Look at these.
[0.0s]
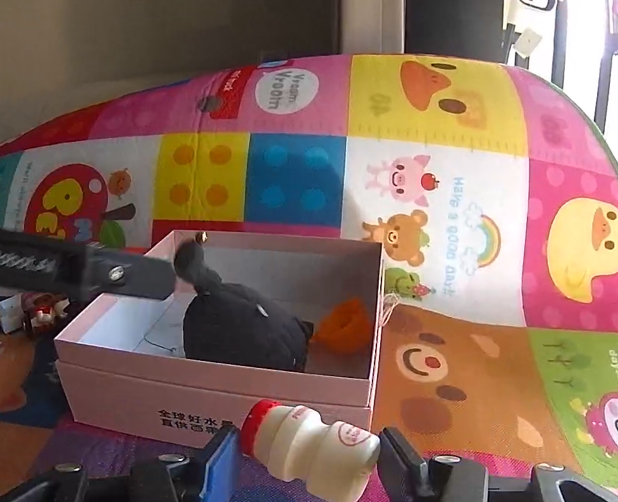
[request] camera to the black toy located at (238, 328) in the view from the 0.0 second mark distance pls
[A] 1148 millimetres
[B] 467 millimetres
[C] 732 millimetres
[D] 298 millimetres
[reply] D
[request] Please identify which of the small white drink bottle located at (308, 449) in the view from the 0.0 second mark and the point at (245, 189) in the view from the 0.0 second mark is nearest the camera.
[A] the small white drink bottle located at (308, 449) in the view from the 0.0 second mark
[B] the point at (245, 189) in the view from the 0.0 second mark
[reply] A
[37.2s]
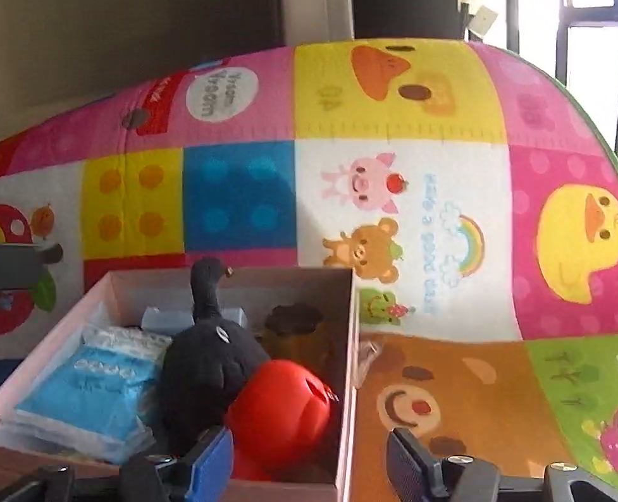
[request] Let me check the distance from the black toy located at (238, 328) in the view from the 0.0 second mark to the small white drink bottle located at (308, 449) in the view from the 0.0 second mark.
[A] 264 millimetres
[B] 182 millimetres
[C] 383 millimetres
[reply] B
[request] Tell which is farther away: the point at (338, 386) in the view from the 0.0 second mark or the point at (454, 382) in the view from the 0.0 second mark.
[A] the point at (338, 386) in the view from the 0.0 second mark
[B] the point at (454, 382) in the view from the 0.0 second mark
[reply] B
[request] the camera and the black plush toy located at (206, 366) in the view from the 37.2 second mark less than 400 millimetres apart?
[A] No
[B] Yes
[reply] B
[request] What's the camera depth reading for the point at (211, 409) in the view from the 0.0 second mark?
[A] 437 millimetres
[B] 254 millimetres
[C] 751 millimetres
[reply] B
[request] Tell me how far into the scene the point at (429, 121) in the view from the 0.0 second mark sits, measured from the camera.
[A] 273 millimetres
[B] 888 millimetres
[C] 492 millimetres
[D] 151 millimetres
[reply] C
